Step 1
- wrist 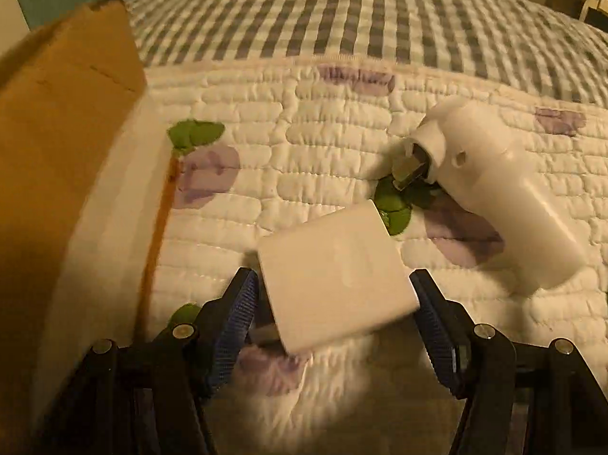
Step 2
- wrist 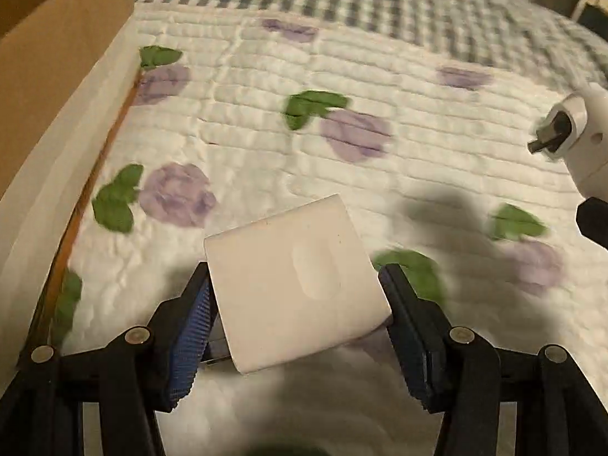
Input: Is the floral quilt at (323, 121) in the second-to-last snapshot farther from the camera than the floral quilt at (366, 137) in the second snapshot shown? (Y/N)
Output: N
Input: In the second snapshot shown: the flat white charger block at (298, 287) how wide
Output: 1.9 inches
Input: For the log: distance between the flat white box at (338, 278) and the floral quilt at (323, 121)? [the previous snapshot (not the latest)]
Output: 3.3 inches
